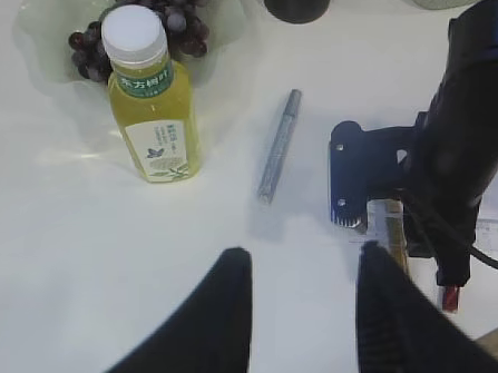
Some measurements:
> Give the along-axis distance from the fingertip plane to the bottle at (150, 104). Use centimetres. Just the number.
28.7
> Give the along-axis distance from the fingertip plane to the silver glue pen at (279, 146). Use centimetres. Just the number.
40.6
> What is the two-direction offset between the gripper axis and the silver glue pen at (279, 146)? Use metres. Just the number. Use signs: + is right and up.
(-0.022, -0.128)
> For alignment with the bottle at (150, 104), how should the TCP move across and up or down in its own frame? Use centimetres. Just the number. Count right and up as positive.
(-11.1, -4.8)
